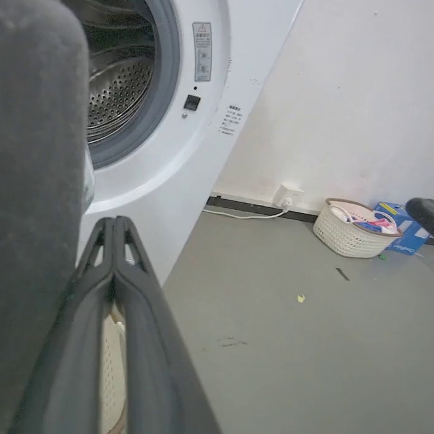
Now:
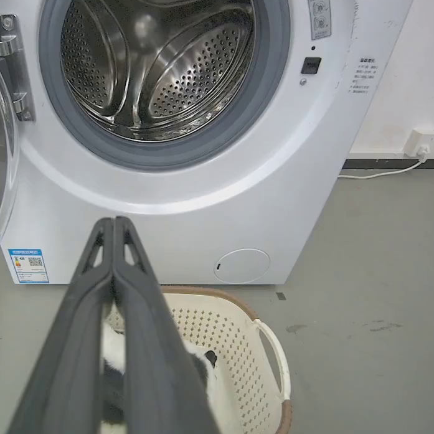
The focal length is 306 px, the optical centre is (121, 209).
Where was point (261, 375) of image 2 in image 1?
[114, 374]
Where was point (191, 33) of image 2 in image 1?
[111, 56]
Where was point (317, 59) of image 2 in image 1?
[197, 98]
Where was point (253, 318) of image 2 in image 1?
[116, 321]
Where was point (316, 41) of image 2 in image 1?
[197, 83]
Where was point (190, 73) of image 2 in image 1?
[106, 93]
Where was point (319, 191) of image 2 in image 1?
[190, 214]
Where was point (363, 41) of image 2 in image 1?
[233, 91]
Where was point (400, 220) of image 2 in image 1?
[261, 256]
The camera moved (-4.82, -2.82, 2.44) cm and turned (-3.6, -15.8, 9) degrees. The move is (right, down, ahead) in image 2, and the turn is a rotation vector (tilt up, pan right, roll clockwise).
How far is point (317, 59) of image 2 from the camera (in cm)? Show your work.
Same point in image 1: (197, 98)
Lens distortion: too large to triangulate
Depth ≈ 40.0 cm
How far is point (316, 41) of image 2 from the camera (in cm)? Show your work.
Same point in image 1: (197, 83)
Lens distortion: too large to triangulate
Depth ≈ 38.7 cm
